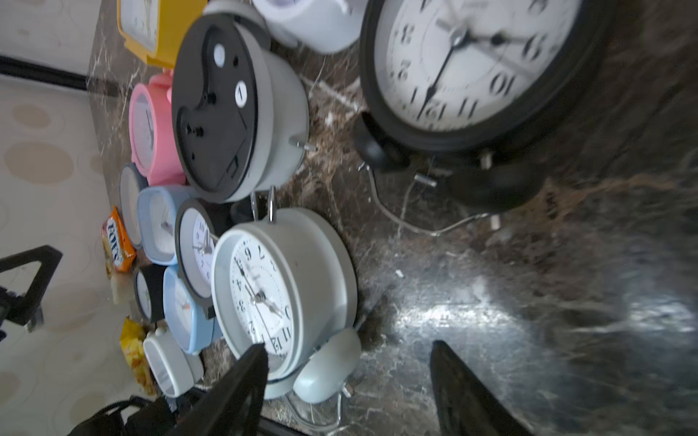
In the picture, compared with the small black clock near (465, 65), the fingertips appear lower.
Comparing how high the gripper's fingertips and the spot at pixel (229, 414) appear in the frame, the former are higher.
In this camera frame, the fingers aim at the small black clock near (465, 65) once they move up.
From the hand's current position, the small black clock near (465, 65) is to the right.
